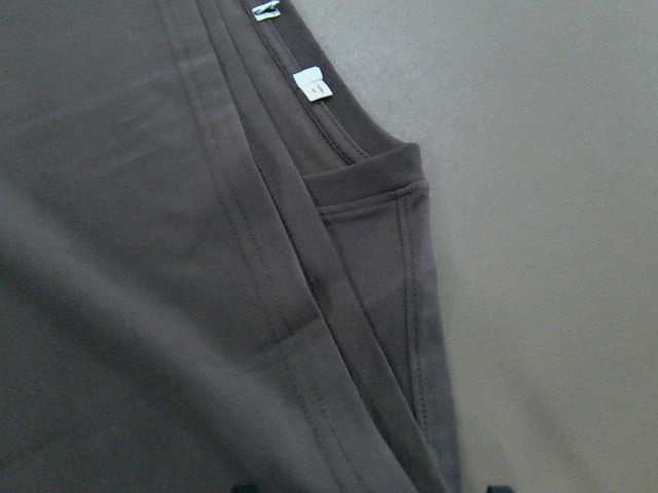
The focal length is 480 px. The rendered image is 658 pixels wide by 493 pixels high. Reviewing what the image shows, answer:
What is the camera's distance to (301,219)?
0.679 ft

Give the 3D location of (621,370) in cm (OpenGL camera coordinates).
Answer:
(11.0, -4.7, -17.9)

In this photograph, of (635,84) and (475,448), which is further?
(635,84)

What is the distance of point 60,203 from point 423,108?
0.565 feet

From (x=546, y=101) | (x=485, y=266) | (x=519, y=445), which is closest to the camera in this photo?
(x=519, y=445)

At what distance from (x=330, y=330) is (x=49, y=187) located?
0.14 metres

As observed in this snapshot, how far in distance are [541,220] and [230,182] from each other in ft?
0.45

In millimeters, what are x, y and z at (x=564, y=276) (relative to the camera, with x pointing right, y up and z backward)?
(95, -13, -193)

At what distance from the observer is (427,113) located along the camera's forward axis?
0.22 metres

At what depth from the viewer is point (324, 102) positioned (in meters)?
0.23

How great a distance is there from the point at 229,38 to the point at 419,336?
0.18m

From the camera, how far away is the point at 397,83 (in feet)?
0.76

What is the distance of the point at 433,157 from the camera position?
0.707 feet

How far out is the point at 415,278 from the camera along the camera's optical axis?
0.20 metres

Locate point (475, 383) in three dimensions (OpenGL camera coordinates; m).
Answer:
(0.055, -0.053, -0.180)

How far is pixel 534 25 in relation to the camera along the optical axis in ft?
0.78

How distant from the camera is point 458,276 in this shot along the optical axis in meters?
0.20

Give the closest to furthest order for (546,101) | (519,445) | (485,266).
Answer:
1. (519,445)
2. (485,266)
3. (546,101)

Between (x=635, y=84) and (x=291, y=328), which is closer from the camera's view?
(x=291, y=328)

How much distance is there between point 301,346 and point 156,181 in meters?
0.10

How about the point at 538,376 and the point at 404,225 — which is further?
the point at 404,225

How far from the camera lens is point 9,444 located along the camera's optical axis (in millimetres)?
180

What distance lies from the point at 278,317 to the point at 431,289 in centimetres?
6.3
